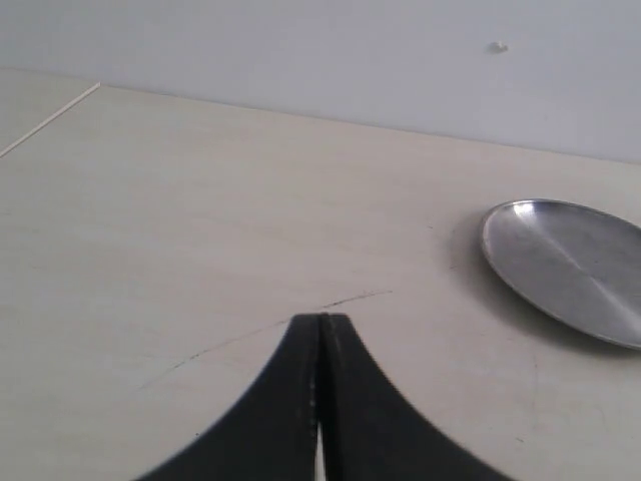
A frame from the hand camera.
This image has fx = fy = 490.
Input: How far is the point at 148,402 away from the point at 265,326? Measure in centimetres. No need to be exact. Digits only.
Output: 9
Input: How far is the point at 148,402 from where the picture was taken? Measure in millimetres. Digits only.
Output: 298
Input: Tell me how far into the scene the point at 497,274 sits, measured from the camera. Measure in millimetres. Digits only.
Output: 416
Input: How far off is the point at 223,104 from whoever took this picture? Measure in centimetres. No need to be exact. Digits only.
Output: 69
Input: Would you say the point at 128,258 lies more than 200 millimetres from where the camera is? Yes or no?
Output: Yes
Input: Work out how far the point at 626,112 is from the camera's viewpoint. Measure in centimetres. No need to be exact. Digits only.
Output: 64
